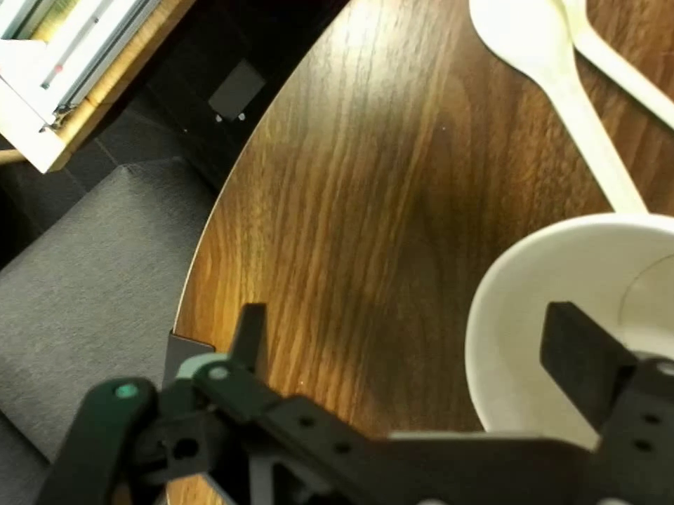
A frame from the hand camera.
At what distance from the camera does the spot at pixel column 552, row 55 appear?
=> 0.213 metres
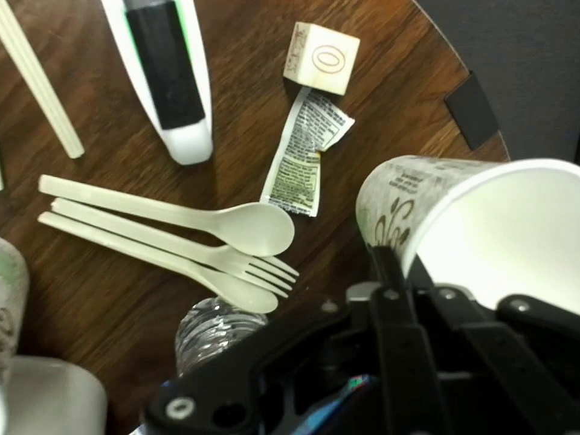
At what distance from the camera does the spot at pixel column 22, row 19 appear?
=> 0.219 metres
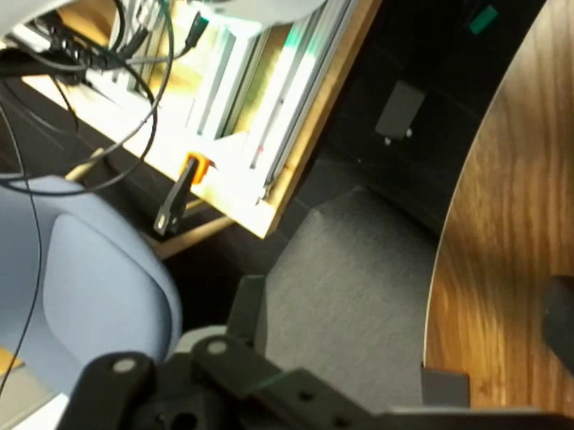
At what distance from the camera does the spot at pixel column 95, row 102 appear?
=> 0.598 metres
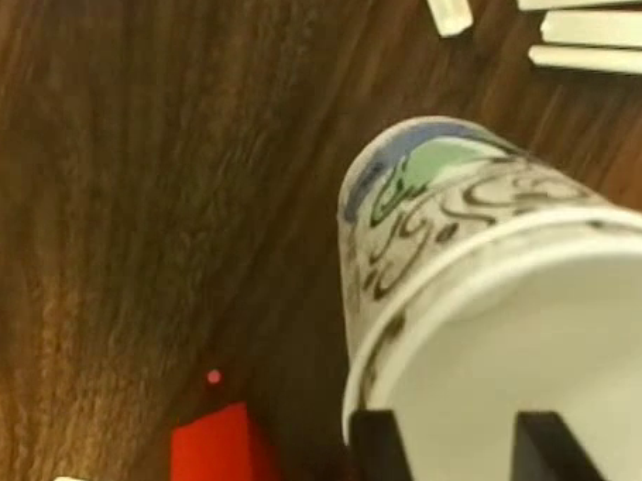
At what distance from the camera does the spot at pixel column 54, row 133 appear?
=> 0.312 metres
